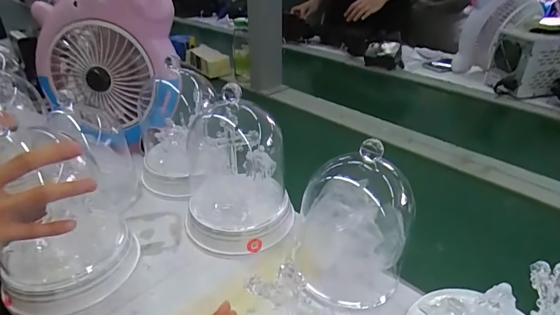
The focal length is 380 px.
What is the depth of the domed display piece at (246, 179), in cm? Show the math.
Edge pixels: (234, 83), (234, 255)
Physical span ≈ 22.7 cm
Apparent span = 255 − 83 = 172 px
Depth = focal length × physical span ÷ apparent span = 380 × 22.7 ÷ 172 = 50.2 cm
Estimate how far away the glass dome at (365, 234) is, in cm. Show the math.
Edge pixels: (377, 139), (334, 306)
Physical span ≈ 19.8 cm
Apparent span = √((377 − 334)² + (306 − 139)²) = 172 px
Depth = focal length × physical span ÷ apparent span = 380 × 19.8 ÷ 172 = 43.7 cm
